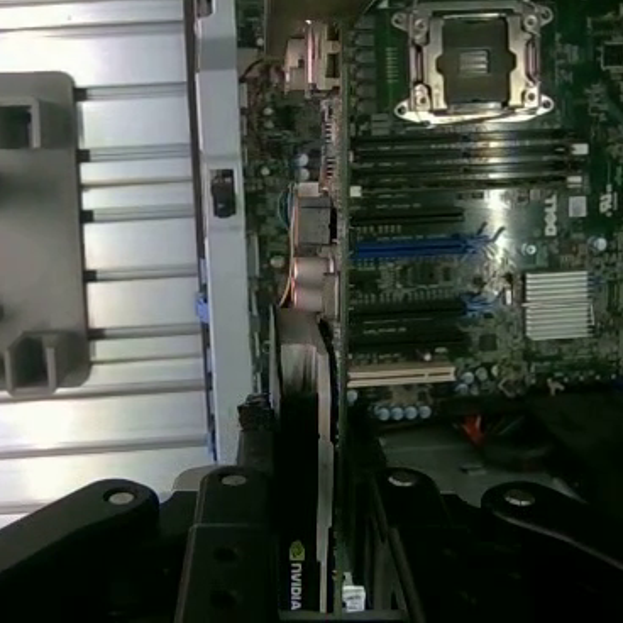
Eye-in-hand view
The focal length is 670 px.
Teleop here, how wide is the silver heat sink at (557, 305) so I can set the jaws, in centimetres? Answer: approx. 4 cm
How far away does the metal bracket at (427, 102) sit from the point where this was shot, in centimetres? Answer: approx. 42 cm
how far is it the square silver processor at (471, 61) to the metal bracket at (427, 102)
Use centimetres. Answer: approx. 4 cm
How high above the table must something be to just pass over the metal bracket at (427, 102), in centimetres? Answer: approx. 2 cm
